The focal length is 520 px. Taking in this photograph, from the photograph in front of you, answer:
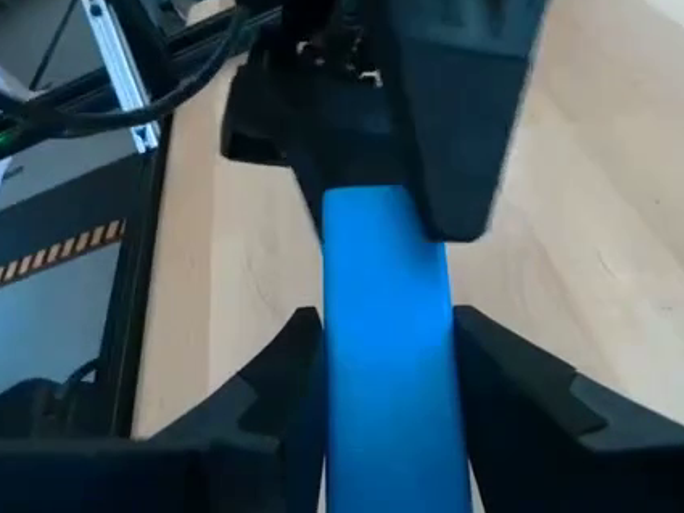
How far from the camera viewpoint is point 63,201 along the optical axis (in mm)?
2033

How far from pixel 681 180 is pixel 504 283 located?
0.332 ft

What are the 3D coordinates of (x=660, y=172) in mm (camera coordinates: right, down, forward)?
(160, -42, 262)

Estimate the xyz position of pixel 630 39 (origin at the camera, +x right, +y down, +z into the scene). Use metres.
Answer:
(0.185, -0.140, 0.333)

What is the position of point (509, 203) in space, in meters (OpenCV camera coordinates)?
(0.090, -0.029, 0.284)

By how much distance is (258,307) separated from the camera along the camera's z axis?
29.8 cm

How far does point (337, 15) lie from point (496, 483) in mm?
126

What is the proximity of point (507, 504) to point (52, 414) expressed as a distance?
252 mm

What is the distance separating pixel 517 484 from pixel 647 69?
318mm

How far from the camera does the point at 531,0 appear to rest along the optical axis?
0.312ft

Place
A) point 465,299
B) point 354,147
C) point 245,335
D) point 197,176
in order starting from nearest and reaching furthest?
1. point 354,147
2. point 465,299
3. point 245,335
4. point 197,176

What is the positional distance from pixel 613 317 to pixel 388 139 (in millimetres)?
143

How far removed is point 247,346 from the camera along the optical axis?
28.4 centimetres

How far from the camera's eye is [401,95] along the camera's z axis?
90mm

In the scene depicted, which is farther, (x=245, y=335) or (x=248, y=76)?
(x=245, y=335)

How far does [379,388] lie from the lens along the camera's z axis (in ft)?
0.299

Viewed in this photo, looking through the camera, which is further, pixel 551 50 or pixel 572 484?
pixel 551 50

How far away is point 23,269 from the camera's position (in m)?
1.816

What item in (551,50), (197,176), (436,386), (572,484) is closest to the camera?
(572,484)

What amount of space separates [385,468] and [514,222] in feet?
0.693

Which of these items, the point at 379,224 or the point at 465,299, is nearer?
the point at 379,224

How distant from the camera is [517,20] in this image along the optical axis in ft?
0.309

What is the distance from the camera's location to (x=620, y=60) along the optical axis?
0.323 m
